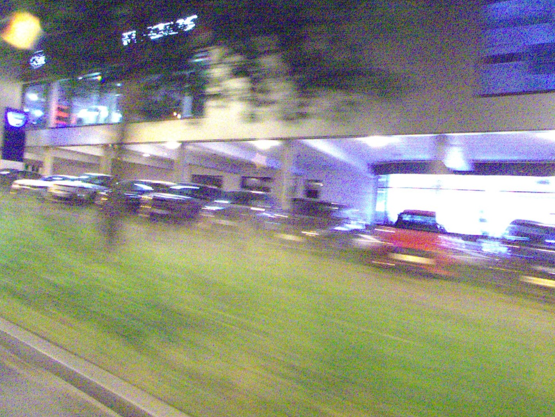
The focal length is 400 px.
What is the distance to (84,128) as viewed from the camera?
77.2ft

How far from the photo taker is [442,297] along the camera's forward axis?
22.9 ft

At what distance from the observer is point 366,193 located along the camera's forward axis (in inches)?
1104

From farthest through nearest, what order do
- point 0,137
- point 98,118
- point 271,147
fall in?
point 0,137
point 98,118
point 271,147

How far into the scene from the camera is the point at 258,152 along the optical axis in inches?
932

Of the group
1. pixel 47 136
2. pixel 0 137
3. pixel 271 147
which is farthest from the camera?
pixel 0 137

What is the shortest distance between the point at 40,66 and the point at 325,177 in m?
24.0

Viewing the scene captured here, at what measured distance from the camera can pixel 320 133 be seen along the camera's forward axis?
1470 centimetres

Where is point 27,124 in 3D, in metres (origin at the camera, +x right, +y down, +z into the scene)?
(-14.85, -4.82, 25.50)

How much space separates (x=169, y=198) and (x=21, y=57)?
6.95 m

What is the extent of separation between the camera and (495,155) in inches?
697

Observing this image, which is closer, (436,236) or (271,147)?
(436,236)

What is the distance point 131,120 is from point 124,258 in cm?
176

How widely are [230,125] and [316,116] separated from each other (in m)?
10.5

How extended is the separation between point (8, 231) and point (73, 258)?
1.14 meters

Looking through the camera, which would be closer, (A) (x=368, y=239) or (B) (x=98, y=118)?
(A) (x=368, y=239)

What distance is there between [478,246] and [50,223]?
16593mm

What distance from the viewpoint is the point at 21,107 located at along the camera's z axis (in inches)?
1097

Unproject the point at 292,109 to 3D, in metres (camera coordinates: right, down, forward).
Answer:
(0.26, -1.62, 6.92)

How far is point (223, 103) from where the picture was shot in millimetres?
8252

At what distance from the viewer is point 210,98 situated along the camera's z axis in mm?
8218

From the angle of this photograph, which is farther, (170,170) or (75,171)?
(75,171)

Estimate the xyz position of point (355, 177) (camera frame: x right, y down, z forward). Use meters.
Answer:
(5.64, -2.12, 28.50)
